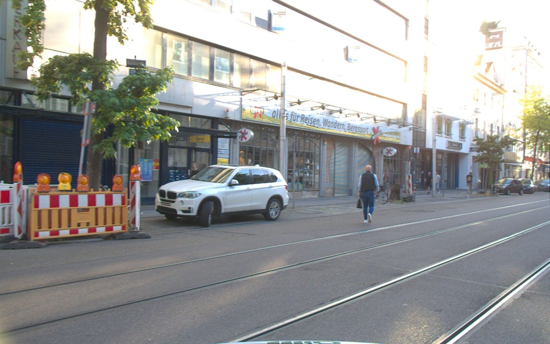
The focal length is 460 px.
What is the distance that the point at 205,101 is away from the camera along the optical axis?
19.7 metres

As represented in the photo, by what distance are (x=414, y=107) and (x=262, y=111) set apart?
64.5ft

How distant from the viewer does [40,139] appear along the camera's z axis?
15.0 m

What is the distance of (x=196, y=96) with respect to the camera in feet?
63.4

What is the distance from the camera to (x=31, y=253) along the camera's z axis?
913 cm

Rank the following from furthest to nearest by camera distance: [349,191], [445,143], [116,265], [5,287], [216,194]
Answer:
[445,143] > [349,191] > [216,194] > [116,265] > [5,287]

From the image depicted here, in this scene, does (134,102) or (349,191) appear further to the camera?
(349,191)

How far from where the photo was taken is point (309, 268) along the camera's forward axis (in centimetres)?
799

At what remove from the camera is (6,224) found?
32.5 feet

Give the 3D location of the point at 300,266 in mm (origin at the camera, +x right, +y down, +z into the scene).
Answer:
(356, 1600, 7986)

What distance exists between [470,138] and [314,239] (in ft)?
136

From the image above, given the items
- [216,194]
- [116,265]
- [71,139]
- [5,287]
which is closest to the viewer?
[5,287]

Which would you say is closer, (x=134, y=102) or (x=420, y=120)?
(x=134, y=102)

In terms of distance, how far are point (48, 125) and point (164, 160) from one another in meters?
4.61

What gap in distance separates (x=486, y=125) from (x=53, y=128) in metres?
48.6

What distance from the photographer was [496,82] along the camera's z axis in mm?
58857

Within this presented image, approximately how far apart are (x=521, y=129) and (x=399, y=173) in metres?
29.0

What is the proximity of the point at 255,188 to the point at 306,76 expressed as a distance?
12.1 m

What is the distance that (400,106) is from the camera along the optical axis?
34.9m

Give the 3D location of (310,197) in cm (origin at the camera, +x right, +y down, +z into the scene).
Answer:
(177, 155, 2679)

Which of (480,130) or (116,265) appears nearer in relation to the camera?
(116,265)

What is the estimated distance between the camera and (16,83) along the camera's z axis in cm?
1377

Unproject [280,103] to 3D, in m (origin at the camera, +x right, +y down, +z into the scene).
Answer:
(0.04, -3.19, 23.60)
